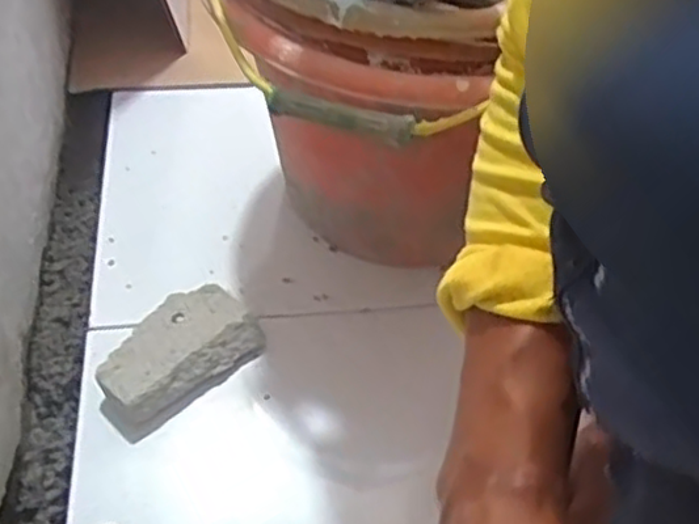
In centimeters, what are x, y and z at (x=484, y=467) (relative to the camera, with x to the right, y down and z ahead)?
(5.2, 8.0, 32.1)

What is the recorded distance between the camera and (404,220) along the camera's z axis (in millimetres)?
556

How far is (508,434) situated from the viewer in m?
0.32

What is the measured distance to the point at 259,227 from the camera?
63.3 cm

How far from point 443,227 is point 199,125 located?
26.4 centimetres

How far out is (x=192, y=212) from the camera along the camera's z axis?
65.0 centimetres

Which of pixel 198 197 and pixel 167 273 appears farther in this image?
pixel 198 197

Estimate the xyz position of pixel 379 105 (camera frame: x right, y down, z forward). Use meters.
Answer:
(0.016, -0.081, 0.428)

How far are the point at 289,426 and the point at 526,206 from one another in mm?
240

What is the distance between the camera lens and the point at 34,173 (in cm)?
60.8

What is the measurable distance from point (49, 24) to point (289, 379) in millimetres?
363

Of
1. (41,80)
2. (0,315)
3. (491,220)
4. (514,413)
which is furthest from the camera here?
(41,80)

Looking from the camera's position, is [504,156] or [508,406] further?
[504,156]

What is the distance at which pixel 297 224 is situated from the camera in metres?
0.64

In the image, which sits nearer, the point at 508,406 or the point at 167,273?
the point at 508,406

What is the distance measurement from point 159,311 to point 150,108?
0.814ft

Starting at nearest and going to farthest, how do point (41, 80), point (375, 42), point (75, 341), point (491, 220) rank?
point (491, 220), point (375, 42), point (75, 341), point (41, 80)

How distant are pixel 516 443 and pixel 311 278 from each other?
11.74 inches

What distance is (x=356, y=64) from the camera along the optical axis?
17.72 inches

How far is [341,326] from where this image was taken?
0.57 meters

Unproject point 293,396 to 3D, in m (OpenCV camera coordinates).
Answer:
(-0.036, 0.085, 0.531)

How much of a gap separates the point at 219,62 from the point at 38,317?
0.949 ft

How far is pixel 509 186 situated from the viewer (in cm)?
36.4
